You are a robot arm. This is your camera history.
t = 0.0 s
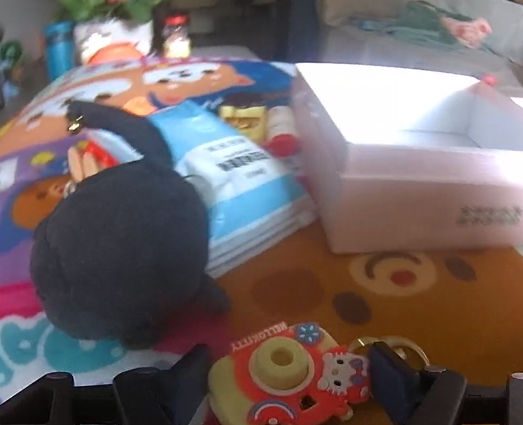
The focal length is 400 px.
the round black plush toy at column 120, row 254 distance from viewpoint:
152 millimetres
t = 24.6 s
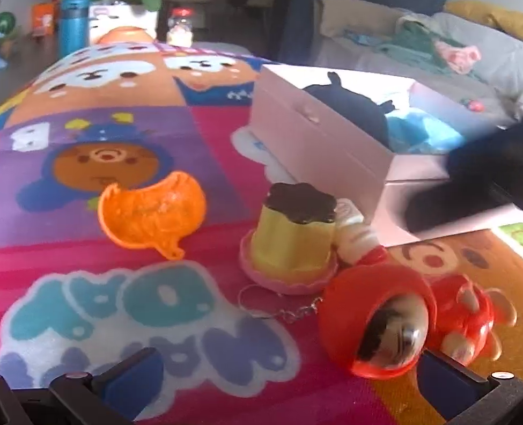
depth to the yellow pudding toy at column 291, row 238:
195 millimetres
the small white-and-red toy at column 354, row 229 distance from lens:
207 millimetres
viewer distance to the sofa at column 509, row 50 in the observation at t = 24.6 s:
1444 millimetres
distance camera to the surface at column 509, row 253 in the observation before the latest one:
229 millimetres
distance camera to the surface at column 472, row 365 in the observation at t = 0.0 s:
159 millimetres
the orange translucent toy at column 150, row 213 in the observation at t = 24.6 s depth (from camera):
212 millimetres
